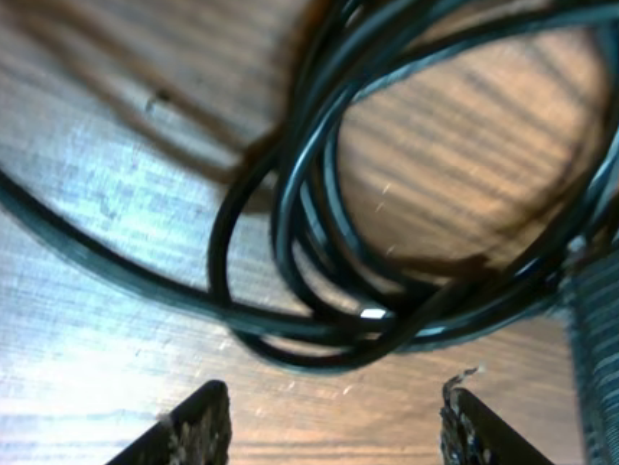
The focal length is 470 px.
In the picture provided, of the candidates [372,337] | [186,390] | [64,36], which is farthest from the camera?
[186,390]

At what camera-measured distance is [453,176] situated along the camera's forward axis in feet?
0.398

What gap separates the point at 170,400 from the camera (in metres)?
0.164

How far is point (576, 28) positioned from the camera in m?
0.100

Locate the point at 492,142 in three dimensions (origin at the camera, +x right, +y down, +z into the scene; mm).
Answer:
(47, -23, 116)

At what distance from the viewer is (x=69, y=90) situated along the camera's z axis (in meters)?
0.097

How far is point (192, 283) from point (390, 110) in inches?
2.78

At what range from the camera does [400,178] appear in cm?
12.0

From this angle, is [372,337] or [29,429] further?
[29,429]

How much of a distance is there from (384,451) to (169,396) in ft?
0.343

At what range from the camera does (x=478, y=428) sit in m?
0.072

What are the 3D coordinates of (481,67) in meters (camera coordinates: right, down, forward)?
(0.039, -0.037, 0.104)

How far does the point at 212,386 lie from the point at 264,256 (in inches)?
1.86

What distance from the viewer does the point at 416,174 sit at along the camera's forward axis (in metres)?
0.119

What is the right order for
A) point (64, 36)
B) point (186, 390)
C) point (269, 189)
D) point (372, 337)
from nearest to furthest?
point (64, 36)
point (269, 189)
point (372, 337)
point (186, 390)

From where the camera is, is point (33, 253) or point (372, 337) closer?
point (33, 253)

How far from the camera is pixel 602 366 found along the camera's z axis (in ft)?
0.340

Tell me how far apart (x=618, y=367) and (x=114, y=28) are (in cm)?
12.8

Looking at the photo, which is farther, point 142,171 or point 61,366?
point 61,366

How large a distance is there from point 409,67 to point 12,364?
13.9 centimetres

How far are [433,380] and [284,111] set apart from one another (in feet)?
0.410

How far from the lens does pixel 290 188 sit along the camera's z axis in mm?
106

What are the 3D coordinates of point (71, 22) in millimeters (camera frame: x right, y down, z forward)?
(-44, -39, 89)
